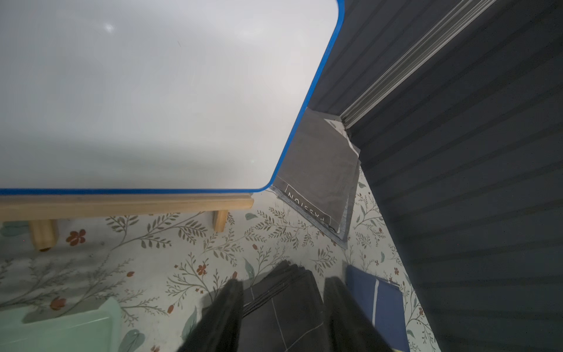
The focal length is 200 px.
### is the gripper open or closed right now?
looks open

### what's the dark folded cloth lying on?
it's lying on the pale surface with the leaf and flower pattern.

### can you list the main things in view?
white blue-edged board, wooden rail with legs, pale green tray, dark folded cloth, grey packet, flat navy item, dark ridged panel, floral surface

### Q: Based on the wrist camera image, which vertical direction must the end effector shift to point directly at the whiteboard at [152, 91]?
Up

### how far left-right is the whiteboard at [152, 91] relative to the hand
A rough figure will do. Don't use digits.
Left by four inches

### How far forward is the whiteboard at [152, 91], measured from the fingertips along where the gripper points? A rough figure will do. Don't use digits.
Four inches

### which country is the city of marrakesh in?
morocco

